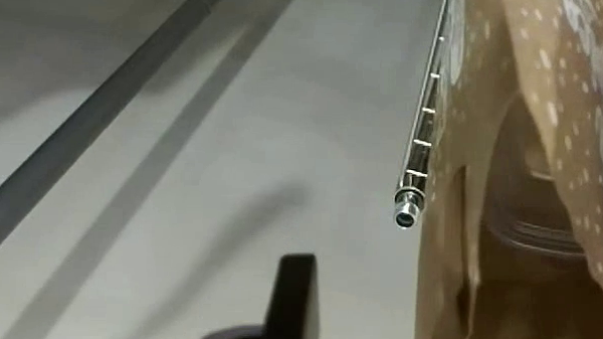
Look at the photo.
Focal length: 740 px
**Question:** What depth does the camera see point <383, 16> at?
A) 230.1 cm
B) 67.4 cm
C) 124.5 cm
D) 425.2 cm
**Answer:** C

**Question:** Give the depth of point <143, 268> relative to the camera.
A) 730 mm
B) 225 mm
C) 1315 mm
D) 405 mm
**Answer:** A

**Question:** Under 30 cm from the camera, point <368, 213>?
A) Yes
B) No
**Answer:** B

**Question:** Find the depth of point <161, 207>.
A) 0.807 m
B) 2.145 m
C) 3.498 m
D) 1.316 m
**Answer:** A

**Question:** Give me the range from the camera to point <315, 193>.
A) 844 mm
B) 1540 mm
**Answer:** A

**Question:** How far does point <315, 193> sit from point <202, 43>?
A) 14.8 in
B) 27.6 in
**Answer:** A

